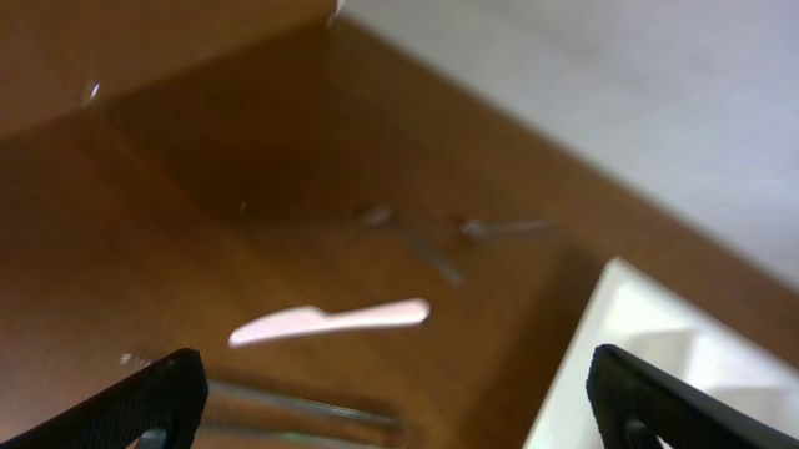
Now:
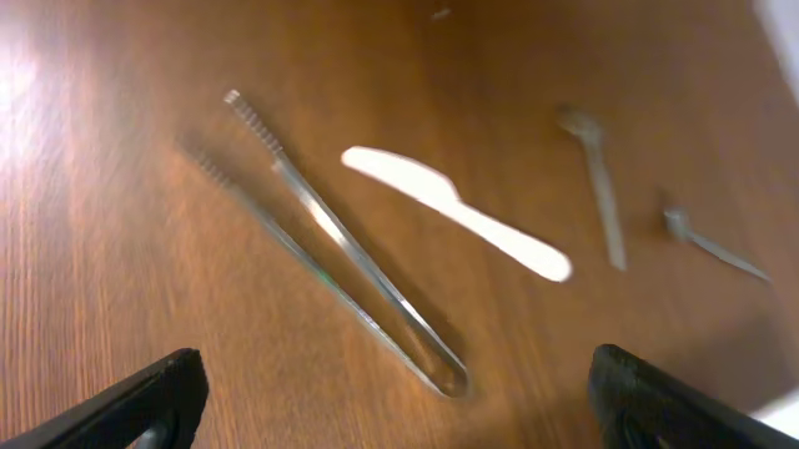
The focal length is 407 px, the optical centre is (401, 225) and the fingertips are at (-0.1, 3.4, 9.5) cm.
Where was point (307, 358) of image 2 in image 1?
out of view
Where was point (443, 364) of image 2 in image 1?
[386, 430]
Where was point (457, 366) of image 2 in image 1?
[396, 424]
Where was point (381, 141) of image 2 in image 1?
[250, 315]
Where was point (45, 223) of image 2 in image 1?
out of view
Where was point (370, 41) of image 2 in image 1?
[204, 256]
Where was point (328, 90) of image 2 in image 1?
[193, 307]
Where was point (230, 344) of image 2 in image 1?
out of view
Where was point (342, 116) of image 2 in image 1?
[213, 318]
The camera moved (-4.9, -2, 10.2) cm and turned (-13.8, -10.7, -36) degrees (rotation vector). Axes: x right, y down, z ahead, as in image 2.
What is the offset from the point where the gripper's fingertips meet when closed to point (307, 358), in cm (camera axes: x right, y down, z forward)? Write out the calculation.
In image 1: out of view, so can't triangulate
Depth ≈ 23.3 cm
Right of the camera = (x - centre x) × depth / focal length = (307 - 401) × 23.3 / 407 = -5.4 cm
Down from the camera = (y - centre y) × depth / focal length = (358 - 225) × 23.3 / 407 = 7.6 cm
Offset = (right, down, depth) - fingertips = (-5.4, 7.6, 23.3) - (-0.1, 3.4, 9.5) = (-5.3, 4.2, 13.8) cm
If I closed now, would that point be between the fingertips? no
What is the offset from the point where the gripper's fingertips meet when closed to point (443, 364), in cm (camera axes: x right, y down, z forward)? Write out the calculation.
In image 1: (386, 430)
Lens distortion: small
Without the rotation = (386, 430) rotated by (13.8, 10.7, 36) degrees = (377, 302)
Parallax in x = 377 - 443 = -66 px
Pixels from centre = 377 - 401 = -24 px
Depth = (focal length × move right - pixels from centre × move ahead) / parallax = (407 × (-4.9) - (-24) × 10.2) / (-66) = (-1994.3 - (-244.8)) / (-66) = -1749.5 / (-66) = 26.5 cm
Right of the camera = (x - centre x) × depth / focal length = (443 - 401) × 26.5 / 407 = 2.7 cm
Down from the camera = (y - centre y) × depth / focal length = (364 - 225) × 26.5 / 407 = 9.1 cm
Offset = (right, down, depth) - fingertips = (2.7, 9.1, 26.5) - (-0.1, 3.4, 9.5) = (2.8, 5.7, 17.0) cm
If I closed now, would that point be between the fingertips? no
